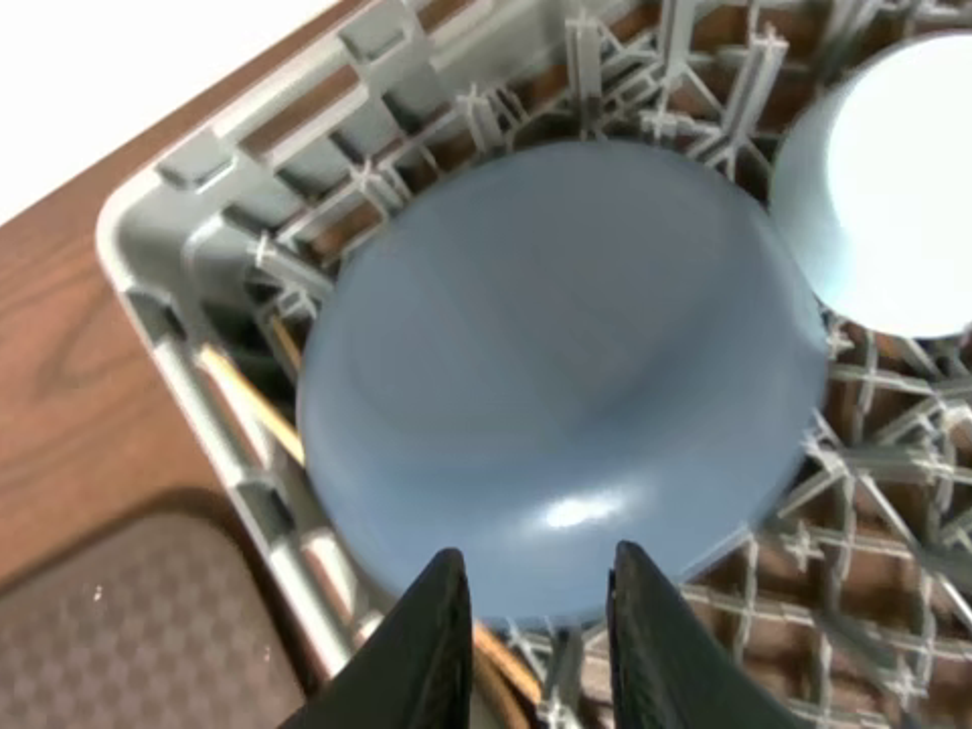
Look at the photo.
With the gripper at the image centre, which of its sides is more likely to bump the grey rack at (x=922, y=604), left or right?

right

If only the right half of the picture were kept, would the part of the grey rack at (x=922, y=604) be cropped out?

no

